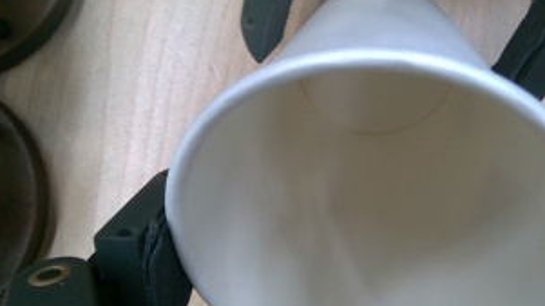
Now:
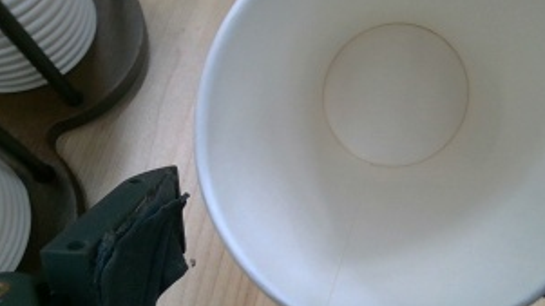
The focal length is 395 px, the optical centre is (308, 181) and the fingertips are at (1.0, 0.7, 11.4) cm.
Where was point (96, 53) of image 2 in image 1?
out of view
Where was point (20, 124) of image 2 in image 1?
out of view
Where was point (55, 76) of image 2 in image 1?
out of view
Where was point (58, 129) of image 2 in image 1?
out of view
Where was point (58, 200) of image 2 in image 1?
[9, 154]
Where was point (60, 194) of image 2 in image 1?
[9, 148]
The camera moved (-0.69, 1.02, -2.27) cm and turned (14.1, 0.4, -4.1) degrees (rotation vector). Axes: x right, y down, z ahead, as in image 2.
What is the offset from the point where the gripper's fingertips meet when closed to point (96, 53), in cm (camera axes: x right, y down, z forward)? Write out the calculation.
In image 1: out of view, so can't triangulate
Depth ≈ 19.1 cm
Right of the camera = (x − centre x) × depth ÷ focal length = (96 − 308) × 19.1 ÷ 395 = -10.3 cm
Down from the camera = (y − centre y) × depth ÷ focal length = (53 − 181) × 19.1 ÷ 395 = -6.2 cm
From the fingertips = (right, down, depth) − fingertips = (-10.3, -6.2, 19.1) − (1.0, 0.7, 11.4) = (-11.3, -6.9, 7.7) cm
Would the fingertips close on that exact spot? no
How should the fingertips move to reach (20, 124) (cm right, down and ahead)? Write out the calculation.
In image 1: out of view, so can't triangulate
Depth ≈ 17.4 cm
Right of the camera = (x − centre x) × depth ÷ focal length = (20 − 308) × 17.4 ÷ 395 = -12.7 cm
Down from the camera = (y − centre y) × depth ÷ focal length = (124 − 181) × 17.4 ÷ 395 = -2.5 cm
From the fingertips = (right, down, depth) − fingertips = (-12.7, -2.5, 17.4) − (1.0, 0.7, 11.4) = (-13.7, -3.2, 6.0) cm
Would the fingertips close on that exact spot? no
